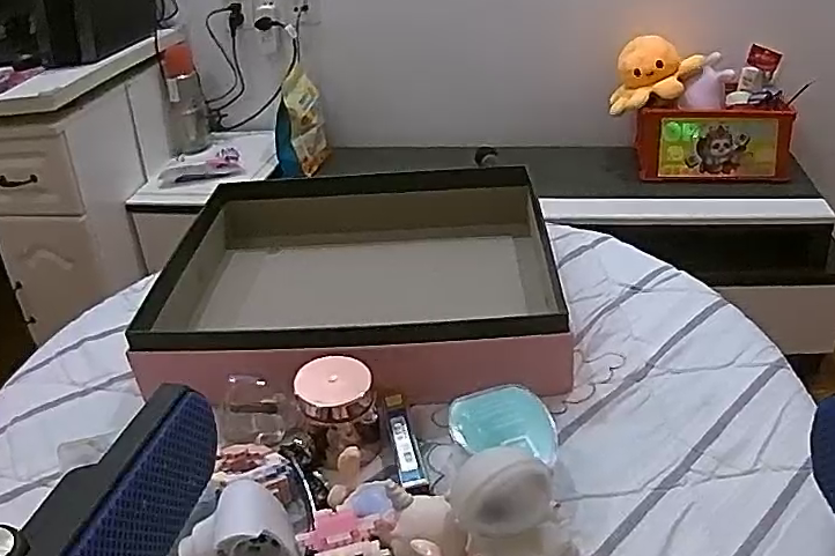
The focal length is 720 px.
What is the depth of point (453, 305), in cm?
51.6
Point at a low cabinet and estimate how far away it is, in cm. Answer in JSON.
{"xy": [697, 195], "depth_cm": 139.1}
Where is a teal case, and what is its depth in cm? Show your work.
Location: (503, 421)
Endpoints: (447, 412), (557, 429)
Apparent size = √((557 − 447)² + (429 − 412)²) = 111 px
True size ≈ 5.9 cm
Depth = focal length × true size / apparent size = 720 × 5.9 / 111 = 38.3 cm
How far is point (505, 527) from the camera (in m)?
0.288
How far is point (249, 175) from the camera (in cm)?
145.1
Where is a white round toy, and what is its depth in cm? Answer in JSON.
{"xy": [510, 509], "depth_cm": 28.9}
